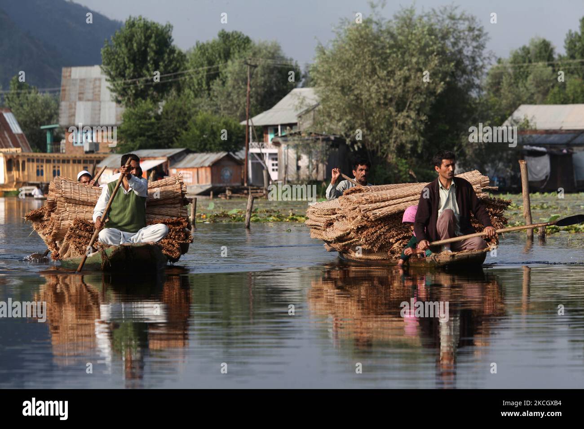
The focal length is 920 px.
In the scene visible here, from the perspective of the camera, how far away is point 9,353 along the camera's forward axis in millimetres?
7402

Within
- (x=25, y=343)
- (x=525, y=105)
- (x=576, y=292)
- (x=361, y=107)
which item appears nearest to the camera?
(x=25, y=343)

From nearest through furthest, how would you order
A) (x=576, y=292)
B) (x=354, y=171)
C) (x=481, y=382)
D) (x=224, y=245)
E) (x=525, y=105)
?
(x=481, y=382), (x=576, y=292), (x=354, y=171), (x=224, y=245), (x=525, y=105)

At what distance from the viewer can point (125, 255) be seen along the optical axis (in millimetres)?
12891

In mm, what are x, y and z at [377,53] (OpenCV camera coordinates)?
(4530, -8595, 49062)

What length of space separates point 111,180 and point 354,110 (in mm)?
37731

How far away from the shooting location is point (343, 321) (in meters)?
8.85

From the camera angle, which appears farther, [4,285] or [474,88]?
[474,88]

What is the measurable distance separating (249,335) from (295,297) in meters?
2.74

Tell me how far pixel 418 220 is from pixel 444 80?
38386 millimetres

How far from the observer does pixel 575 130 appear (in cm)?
6169

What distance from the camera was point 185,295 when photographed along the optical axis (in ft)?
35.8

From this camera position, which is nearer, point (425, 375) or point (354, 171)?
point (425, 375)

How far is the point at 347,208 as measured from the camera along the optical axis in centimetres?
1416

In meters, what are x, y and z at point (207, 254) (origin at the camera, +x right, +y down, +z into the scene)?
(-1.56, 0.74, 17.05)

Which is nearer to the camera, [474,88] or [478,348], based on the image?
[478,348]

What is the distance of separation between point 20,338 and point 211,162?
170 feet

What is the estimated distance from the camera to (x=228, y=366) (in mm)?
6781

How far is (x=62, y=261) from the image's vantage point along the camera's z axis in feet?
45.4

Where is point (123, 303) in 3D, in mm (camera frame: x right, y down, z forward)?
(-1875, 991, 10250)

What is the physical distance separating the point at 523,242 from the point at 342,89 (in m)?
31.6

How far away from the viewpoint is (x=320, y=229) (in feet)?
51.2
